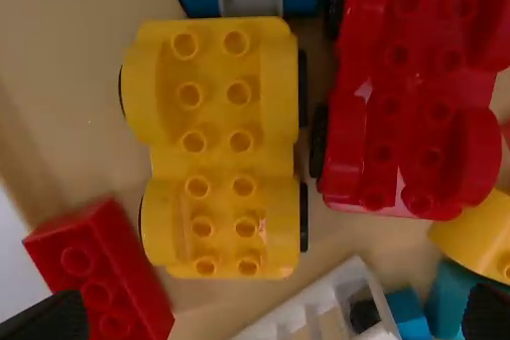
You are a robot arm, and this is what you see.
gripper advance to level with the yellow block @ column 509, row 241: 4.9 centimetres
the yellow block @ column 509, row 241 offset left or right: 8.8 centimetres to the right
